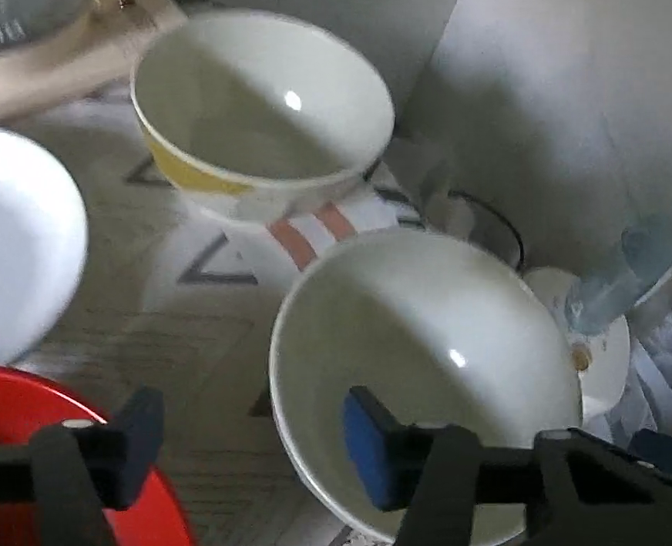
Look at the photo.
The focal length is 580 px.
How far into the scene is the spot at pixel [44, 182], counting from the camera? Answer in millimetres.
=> About 293mm
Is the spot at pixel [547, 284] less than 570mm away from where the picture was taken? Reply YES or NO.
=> NO
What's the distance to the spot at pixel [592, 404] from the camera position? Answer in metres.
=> About 0.679m
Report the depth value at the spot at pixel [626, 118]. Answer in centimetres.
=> About 75.8cm
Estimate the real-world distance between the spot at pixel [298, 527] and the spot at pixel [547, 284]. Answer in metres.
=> About 0.584m
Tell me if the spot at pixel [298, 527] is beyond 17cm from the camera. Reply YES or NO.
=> YES
